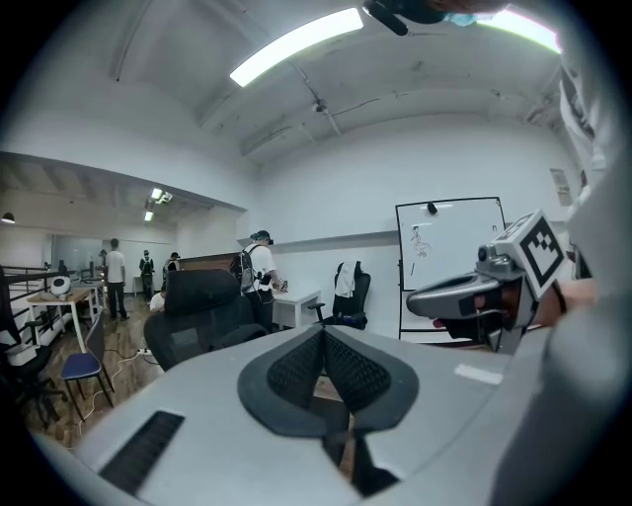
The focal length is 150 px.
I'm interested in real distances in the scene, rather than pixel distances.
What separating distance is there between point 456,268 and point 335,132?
8.006ft

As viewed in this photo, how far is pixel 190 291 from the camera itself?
46.6cm

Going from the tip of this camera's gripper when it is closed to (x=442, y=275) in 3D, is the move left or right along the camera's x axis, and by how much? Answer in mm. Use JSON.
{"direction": "right", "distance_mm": 1250}

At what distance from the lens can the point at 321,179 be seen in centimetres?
203.4

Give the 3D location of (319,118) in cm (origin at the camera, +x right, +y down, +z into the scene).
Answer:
(1.1, -187.8, 167.4)

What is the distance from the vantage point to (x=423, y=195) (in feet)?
4.809

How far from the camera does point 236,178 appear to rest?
87.28 inches

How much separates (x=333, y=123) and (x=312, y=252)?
1864 mm

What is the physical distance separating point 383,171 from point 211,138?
8.625 ft

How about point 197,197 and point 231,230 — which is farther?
point 231,230

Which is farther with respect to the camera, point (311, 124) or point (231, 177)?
point (231, 177)

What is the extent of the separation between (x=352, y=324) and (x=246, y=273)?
4.174 ft

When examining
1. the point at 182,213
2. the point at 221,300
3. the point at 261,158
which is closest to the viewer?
the point at 221,300

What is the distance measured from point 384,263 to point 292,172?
6.492 feet

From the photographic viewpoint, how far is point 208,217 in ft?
11.549

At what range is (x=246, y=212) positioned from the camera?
2.479 m

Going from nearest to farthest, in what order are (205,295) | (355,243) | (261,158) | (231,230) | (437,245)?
(205,295) < (437,245) < (355,243) < (261,158) < (231,230)

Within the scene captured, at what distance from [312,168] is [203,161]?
165.8cm

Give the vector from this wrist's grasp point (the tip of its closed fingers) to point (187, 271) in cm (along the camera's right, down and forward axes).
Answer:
(-56.6, 2.9, 39.9)

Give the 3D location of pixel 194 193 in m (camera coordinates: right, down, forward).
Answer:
(-1.711, -0.807, 1.616)

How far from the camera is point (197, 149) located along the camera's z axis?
5.073 feet

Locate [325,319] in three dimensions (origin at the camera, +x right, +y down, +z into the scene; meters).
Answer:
(0.083, 0.840, 1.744)

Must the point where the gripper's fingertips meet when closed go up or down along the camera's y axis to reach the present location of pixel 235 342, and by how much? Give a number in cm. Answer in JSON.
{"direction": "down", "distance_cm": 22.9}

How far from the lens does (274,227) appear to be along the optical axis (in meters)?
2.369

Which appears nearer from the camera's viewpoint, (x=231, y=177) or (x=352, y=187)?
(x=352, y=187)

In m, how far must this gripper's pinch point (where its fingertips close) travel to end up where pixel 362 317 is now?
1.482

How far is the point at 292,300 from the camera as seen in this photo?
162.8 cm
